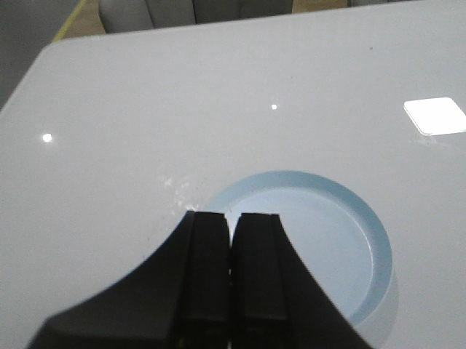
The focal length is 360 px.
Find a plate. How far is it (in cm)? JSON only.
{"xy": [338, 236], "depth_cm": 35.9}
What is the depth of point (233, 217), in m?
0.385
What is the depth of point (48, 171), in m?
0.466
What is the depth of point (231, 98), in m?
0.547
